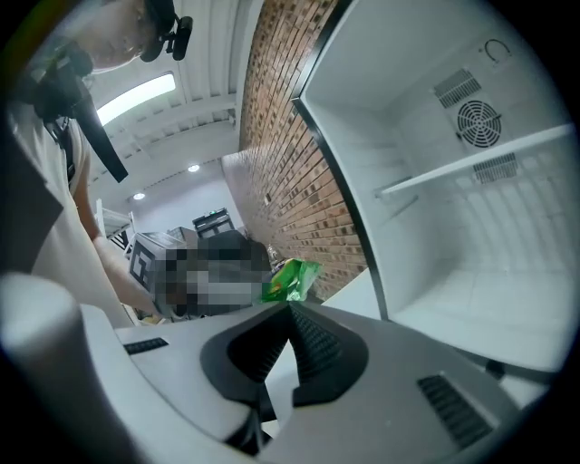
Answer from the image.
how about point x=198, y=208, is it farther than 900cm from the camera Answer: nope
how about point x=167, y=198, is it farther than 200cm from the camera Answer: yep
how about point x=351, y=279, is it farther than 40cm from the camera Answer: yep
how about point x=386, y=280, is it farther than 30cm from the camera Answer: nope
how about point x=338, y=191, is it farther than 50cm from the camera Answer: yep
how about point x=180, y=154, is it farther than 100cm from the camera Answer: yep
